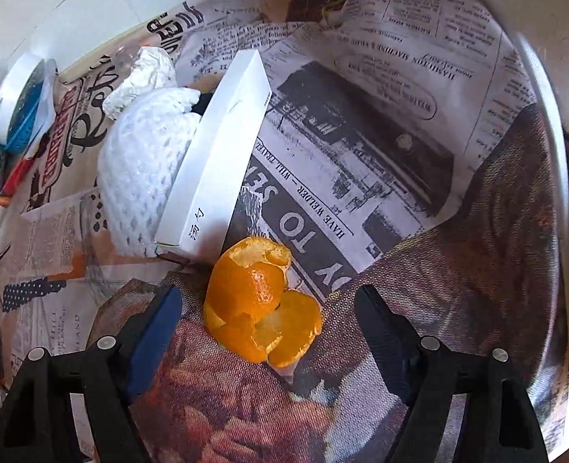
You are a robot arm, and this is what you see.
Need depth of the long white box at x=217, y=155 from the camera.
Options: 0.257 m | 0.147 m
Answer:
0.147 m
Which lies at a shorter distance from the camera: the crumpled tissue at x=144, y=79 or the newspaper-print tablecloth at x=382, y=202?
Options: the crumpled tissue | the newspaper-print tablecloth
Answer:
the newspaper-print tablecloth
camera to the orange peel at x=263, y=309 distance pls
Options: 0.118 m | 0.251 m | 0.056 m
Answer:
0.118 m
Pixel x=320, y=339 is how far from the camera?
Options: 0.079 m | 0.024 m | 0.044 m | 0.143 m
Answer:
0.143 m
